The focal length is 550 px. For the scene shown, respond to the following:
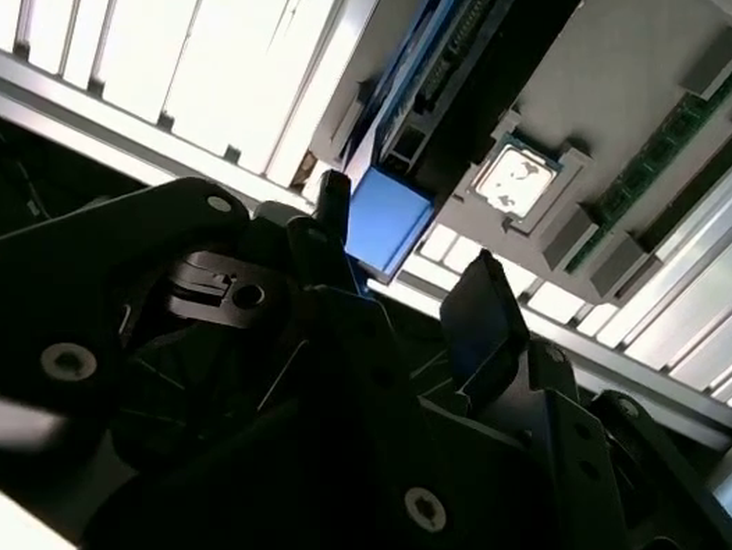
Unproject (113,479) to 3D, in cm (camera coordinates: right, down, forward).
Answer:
(-3.1, 2.5, 6.6)

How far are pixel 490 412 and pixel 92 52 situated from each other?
0.275 metres

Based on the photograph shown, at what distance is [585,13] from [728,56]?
0.067 m

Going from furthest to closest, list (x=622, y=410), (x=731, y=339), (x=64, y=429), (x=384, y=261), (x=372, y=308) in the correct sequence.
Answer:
1. (x=731, y=339)
2. (x=384, y=261)
3. (x=622, y=410)
4. (x=372, y=308)
5. (x=64, y=429)

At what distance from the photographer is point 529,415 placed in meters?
0.100

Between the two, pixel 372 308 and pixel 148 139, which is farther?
pixel 148 139

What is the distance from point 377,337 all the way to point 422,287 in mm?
262

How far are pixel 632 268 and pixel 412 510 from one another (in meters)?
0.278

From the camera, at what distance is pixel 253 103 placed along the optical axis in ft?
0.959

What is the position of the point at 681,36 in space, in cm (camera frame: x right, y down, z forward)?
(15.0, -11.3, 26.2)

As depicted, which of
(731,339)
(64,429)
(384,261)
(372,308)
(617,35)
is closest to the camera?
(64,429)

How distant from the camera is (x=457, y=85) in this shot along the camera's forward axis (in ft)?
0.451

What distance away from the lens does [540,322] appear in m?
0.356

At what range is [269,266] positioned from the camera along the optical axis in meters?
0.107

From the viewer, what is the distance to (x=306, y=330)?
93mm

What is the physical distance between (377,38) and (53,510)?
0.840 feet

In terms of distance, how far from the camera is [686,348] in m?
0.364

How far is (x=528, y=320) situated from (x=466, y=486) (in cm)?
29.2

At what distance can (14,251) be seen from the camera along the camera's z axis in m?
0.074

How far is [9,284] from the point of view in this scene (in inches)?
2.72

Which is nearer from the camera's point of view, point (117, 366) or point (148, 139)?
point (117, 366)

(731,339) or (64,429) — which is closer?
(64,429)

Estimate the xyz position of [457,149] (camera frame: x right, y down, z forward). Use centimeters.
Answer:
(2.4, -3.3, 14.5)
